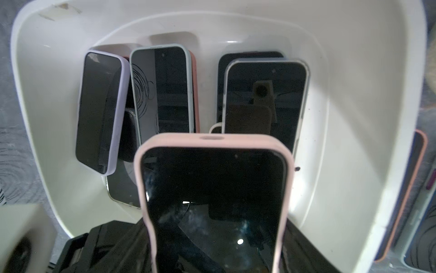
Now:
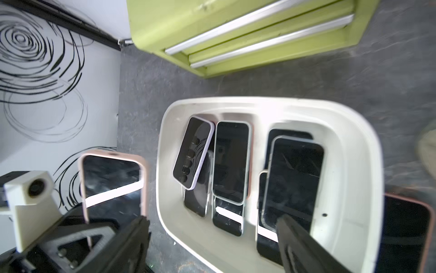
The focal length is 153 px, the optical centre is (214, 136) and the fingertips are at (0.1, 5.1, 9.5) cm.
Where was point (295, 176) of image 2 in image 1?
[262, 125]
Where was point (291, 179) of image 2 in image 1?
[258, 131]
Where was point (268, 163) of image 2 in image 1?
[222, 111]
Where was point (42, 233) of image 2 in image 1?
out of view
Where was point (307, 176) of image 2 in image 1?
[281, 120]
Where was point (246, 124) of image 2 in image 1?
[181, 48]
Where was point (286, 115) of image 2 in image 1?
[243, 27]
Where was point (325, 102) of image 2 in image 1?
out of view
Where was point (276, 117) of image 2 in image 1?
[227, 33]
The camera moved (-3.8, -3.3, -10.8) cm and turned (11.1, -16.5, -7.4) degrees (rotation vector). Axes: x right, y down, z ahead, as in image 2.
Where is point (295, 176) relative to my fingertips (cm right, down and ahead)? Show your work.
Match in image 1: (262, 125)
Lens distortion: small
Corrected for the turn = (262, 125) rotated by (-11.1, 16.5, 7.4) degrees = (317, 166)
Shift in x = 317 - 295 = 22 px
Pixels from centre = 317 - 214 = 103 px
Depth = (focal length · move right - pixels from centre · move ahead) / shift = (153 · (-3.8) - 103 · (-10.8)) / 22 = (-581.4 - (-1112.4)) / 22 = 531 / 22 = 24.1 cm
Right of the camera ≈ 12.9 cm
Down from the camera ≈ 5.9 cm
From the fingertips = (right, down, depth) - fingertips = (12.9, 5.9, 24.1) - (0.1, 5.1, 9.5) = (12.8, 0.8, 14.6) cm
Would the fingertips close on that exact spot? no
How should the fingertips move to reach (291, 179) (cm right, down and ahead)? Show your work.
Match in image 1: (258, 131)
Lens distortion: small
Corrected for the turn = (258, 131) rotated by (-11.1, 16.5, 7.4) degrees = (311, 172)
Shift in x = 311 - 291 = 20 px
Pixels from centre = 311 - 214 = 97 px
Depth = (focal length · move right - pixels from centre · move ahead) / shift = (153 · (-3.8) - 97 · (-10.8)) / 20 = (-581.4 - (-1047.6)) / 20 = 466.2 / 20 = 23.3 cm
Right of the camera ≈ 11.8 cm
Down from the camera ≈ 6.1 cm
From the fingertips = (right, down, depth) - fingertips = (11.8, 6.1, 23.3) - (0.1, 5.1, 9.5) = (11.7, 1.0, 13.8) cm
Would the fingertips close on that exact spot? no
